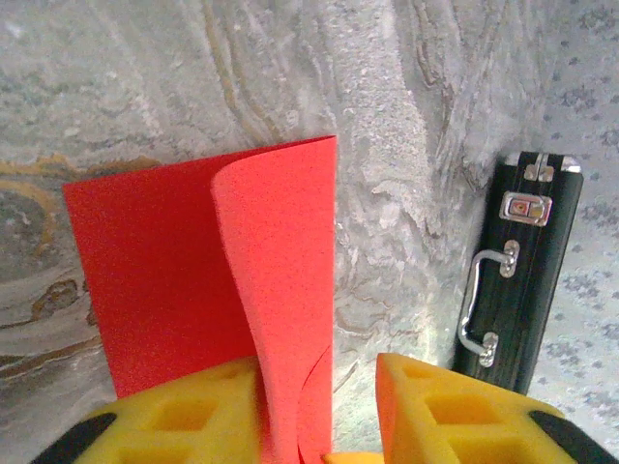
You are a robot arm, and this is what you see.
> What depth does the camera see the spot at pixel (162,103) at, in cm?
9.3 centimeters, roughly.
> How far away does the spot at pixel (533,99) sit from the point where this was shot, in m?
About 0.456 meters from the camera.
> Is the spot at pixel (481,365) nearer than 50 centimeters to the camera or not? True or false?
True.
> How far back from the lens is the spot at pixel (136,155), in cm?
9.1 centimeters or so.
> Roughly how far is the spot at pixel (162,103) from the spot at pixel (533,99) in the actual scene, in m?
~0.490 meters
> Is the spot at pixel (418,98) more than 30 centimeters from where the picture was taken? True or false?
False.
